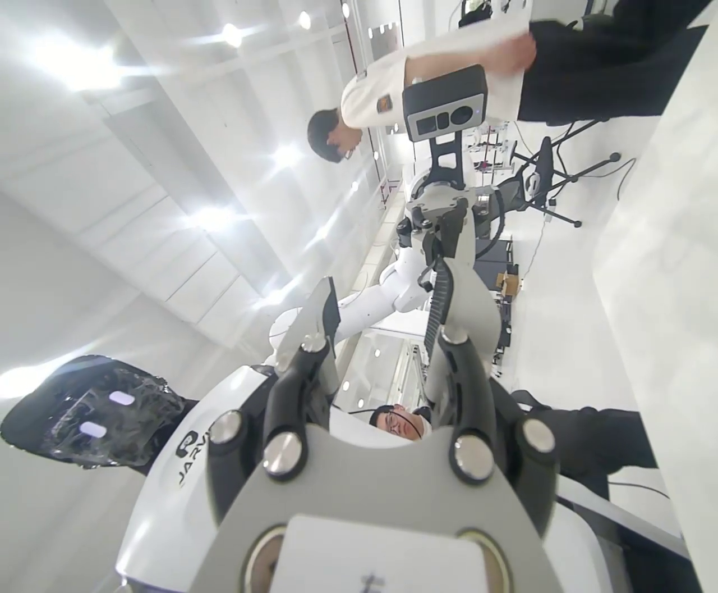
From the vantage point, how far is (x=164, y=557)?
0.965 ft

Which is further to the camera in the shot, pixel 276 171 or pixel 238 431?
pixel 276 171

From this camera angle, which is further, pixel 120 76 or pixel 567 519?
pixel 120 76

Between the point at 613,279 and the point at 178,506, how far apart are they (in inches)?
25.43

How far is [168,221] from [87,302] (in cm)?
101.5

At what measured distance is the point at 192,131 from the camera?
2.830m

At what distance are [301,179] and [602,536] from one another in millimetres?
4624

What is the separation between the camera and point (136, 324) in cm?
260.4

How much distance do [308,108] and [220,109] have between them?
1.537 meters

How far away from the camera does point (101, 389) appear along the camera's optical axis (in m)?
0.444

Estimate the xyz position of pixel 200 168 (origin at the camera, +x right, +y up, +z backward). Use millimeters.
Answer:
(-2126, 1284, -2950)

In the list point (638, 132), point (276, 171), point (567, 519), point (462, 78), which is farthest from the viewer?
point (276, 171)

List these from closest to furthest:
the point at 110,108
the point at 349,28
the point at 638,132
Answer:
the point at 638,132, the point at 110,108, the point at 349,28

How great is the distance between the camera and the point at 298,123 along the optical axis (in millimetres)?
4012

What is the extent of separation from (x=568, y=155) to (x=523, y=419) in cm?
345.3

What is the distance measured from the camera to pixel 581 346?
1964 mm

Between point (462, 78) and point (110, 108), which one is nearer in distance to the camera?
point (462, 78)

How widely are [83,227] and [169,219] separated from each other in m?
0.639

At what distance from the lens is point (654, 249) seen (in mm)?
278

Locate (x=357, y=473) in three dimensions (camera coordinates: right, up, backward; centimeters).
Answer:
(-0.5, -4.4, -5.6)

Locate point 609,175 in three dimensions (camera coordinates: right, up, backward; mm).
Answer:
(1669, 744, -1824)

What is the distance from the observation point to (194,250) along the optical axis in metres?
2.964

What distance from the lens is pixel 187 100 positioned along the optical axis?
2.760 meters
